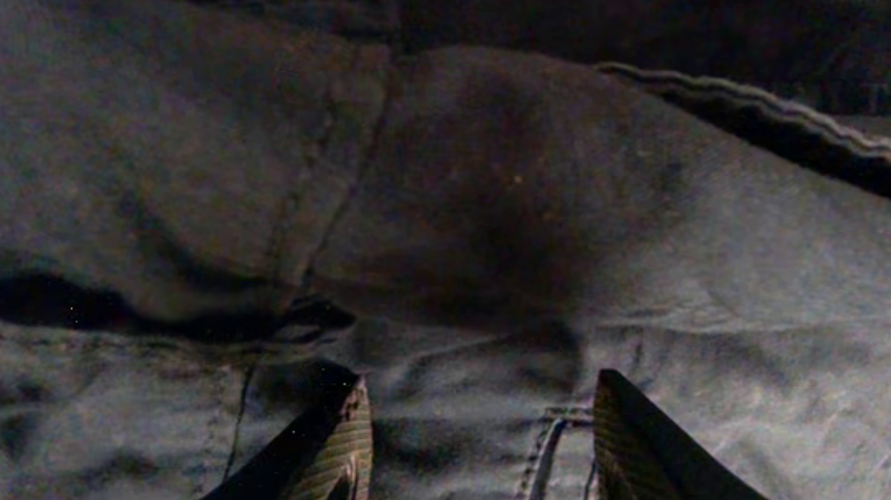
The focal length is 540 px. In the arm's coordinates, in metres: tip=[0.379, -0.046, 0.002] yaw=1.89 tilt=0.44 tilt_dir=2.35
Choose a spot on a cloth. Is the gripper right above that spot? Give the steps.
Cloth: pixel (242, 165)
Where the gripper would land: (458, 368)
Offset right in the image ≈ -0.036 m
Offset up in the image ≈ 0.042 m
Image right, in the arm's axes = (cos(yaw), sin(yaw)) = (cos(1.89), sin(1.89)) = (-0.314, 0.949)
Image up, in the arm's axes = (-sin(yaw), cos(yaw)) = (-0.949, -0.314)
Move = offset right · image right + offset up · image up = -0.036 · (-0.314, 0.949) + 0.042 · (-0.949, -0.314) = (-0.029, -0.047) m
Goal = tip + move = (0.379, -0.046) + (-0.029, -0.047) = (0.350, -0.093) m
Length of the move = √((-0.029)² + (-0.047)²) = 0.055 m
Lined up (within 0.02 m)? 0.055 ≥ 0.02, so no
